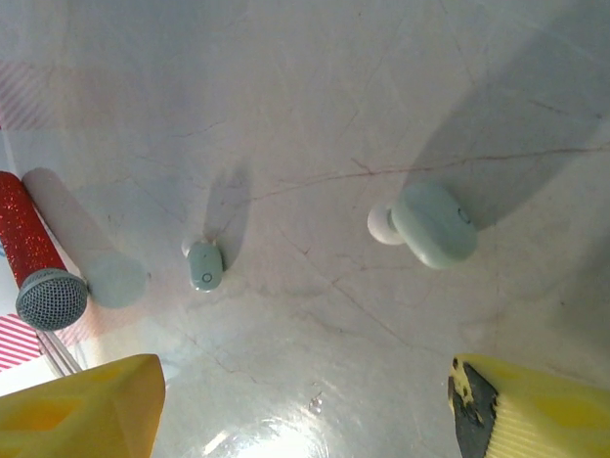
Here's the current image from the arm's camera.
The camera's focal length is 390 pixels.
Please compare the mint earbud seen at (432, 222) and the point at (186, 341) and say which is nearer to the camera. -> The mint earbud seen at (432, 222).
So which is further, the point at (562, 208) or the point at (54, 164)? -> The point at (54, 164).
How far is it from the mint earbud seen at (432, 222) over to the point at (186, 341)? -> About 17.4 cm.
Determine the distance from the point at (54, 164) to the point at (562, 208). -> About 37.6 cm.
Estimate, in the real 3D scene, the distance from the point at (324, 66) to the point at (200, 384). -> About 18.1 cm.
Does the point at (341, 292) lie farther from the camera than the point at (529, 230)? -> Yes.
For this image, determine the depth of the point at (200, 384). -> About 21.4 cm.
Please tell me the depth of the point at (324, 66) as seen from the camera. -> About 11.3 cm.
